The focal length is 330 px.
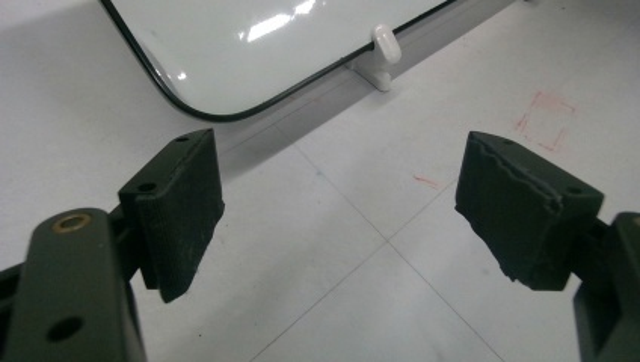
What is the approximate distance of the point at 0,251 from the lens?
0.15 metres

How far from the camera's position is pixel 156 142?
181 mm

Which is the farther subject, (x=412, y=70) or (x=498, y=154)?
(x=412, y=70)

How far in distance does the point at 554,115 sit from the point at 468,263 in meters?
0.12

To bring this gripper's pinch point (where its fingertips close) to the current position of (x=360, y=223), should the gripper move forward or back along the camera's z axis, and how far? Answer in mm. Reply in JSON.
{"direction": "forward", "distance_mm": 55}

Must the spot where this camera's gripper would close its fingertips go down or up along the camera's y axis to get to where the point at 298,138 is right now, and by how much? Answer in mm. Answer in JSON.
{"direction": "up", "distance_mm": 20}

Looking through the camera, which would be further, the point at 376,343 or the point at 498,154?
the point at 376,343

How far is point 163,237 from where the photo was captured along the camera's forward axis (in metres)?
0.07

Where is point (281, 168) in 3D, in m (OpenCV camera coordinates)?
(-0.021, -0.007, 0.177)

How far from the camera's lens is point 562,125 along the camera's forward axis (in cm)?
20.4

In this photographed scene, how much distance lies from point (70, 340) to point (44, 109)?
20.1 cm

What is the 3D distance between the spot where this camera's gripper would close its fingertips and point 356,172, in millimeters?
72

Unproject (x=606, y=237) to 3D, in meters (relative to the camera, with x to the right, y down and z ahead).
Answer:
(0.061, 0.012, 0.069)

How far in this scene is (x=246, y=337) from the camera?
0.441ft

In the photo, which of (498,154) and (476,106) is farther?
(476,106)

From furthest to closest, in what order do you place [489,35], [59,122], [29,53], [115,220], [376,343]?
[489,35] → [29,53] → [59,122] → [376,343] → [115,220]

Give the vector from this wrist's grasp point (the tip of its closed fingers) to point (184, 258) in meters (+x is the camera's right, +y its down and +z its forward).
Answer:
(-0.038, 0.024, -0.028)

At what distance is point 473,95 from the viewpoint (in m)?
0.21

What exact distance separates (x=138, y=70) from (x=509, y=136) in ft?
0.77

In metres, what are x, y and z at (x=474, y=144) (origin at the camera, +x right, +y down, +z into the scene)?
(0.046, -0.011, 0.097)

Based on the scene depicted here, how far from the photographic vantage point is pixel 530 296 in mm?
150

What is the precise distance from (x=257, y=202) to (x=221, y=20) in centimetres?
8.7

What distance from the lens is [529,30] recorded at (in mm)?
250

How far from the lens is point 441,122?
0.20 meters

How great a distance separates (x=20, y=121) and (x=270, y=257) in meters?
0.17

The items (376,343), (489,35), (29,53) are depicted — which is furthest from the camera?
(489,35)

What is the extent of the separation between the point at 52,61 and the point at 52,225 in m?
0.20
